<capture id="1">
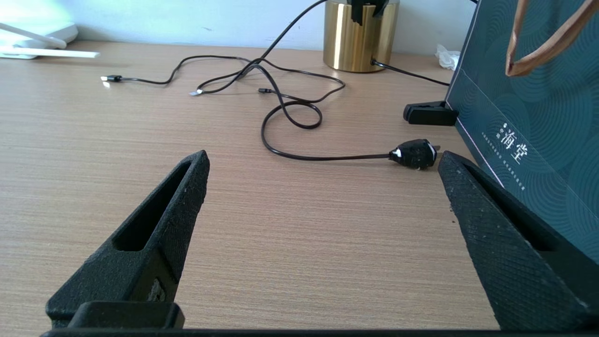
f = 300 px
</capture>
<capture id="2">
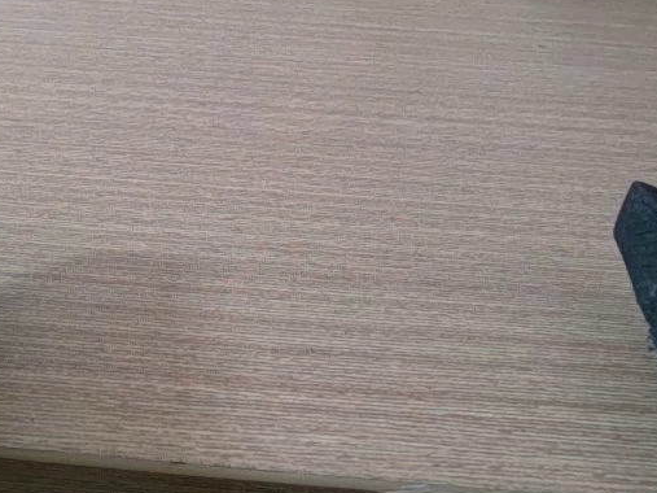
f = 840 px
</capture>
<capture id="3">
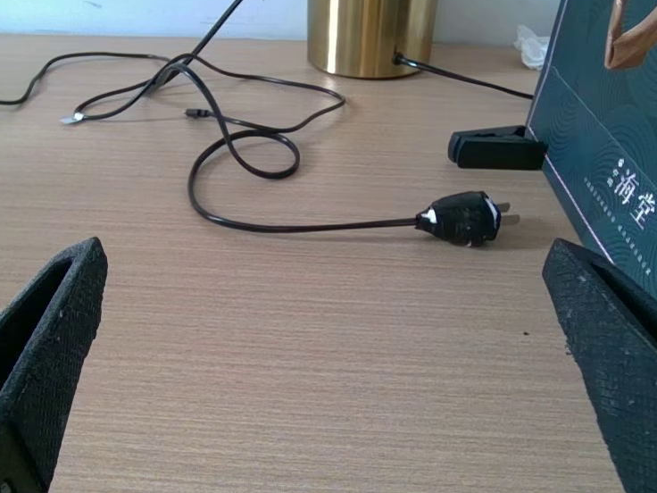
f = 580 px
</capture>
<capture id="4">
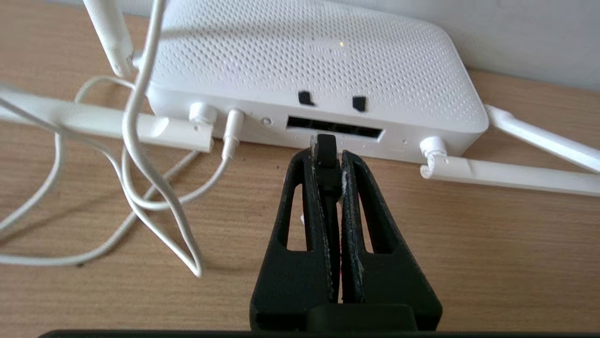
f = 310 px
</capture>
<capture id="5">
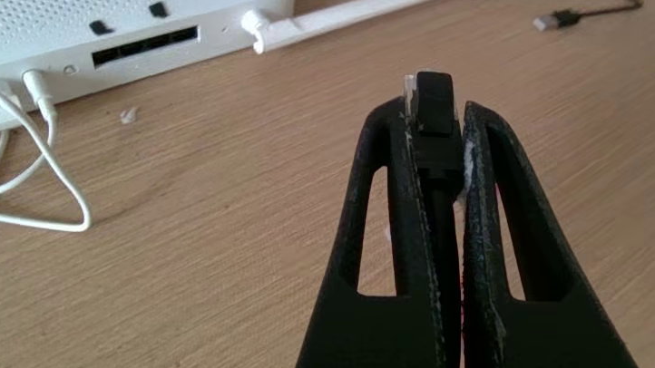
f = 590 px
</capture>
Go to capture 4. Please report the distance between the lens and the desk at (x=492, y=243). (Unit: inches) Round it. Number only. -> 7
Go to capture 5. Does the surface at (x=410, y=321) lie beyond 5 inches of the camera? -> no
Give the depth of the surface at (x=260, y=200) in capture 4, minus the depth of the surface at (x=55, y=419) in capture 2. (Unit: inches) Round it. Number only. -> 2
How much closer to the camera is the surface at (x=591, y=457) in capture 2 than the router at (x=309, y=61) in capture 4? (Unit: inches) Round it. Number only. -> 3
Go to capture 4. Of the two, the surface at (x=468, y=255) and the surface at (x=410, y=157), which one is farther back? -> surface at (x=410, y=157)
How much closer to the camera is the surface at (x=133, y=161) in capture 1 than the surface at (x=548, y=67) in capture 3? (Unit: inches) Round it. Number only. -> 4
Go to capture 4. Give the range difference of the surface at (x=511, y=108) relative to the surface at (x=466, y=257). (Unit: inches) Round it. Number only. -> 4
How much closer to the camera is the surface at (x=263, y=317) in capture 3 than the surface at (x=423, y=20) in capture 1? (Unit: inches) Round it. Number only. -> 10
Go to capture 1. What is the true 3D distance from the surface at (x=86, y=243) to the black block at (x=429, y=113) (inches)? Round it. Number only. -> 14
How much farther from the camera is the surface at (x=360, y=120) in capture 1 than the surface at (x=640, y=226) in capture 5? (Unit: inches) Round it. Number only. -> 3
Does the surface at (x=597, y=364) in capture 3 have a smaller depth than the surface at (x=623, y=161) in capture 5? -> yes
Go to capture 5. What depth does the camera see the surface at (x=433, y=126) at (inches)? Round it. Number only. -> 5
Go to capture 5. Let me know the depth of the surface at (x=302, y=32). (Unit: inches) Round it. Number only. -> 13
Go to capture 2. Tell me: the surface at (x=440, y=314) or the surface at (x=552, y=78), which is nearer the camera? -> surface at (x=440, y=314)
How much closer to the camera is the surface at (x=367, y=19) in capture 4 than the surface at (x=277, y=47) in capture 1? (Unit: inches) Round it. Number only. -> 14
